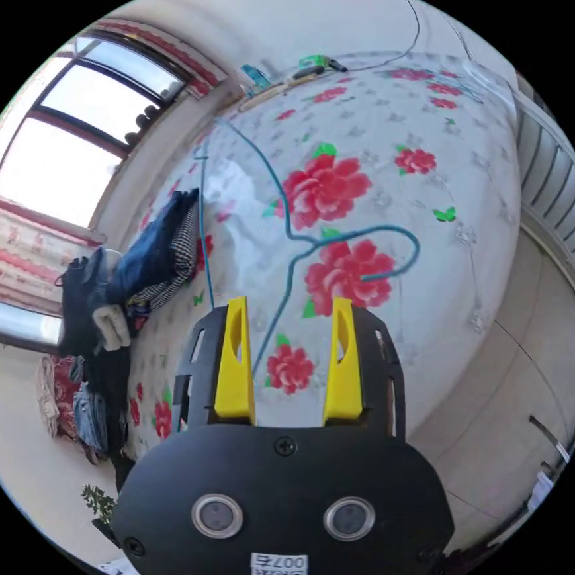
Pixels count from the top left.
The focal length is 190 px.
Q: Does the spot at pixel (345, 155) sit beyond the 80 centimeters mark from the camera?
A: no
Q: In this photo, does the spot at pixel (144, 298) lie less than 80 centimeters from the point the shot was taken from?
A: yes
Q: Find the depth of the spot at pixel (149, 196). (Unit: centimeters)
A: Close to 136.1 centimeters.
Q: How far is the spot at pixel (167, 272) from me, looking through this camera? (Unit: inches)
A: 16.9 inches.
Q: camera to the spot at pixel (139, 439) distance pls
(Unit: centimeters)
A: Somewhere near 54.1 centimeters.
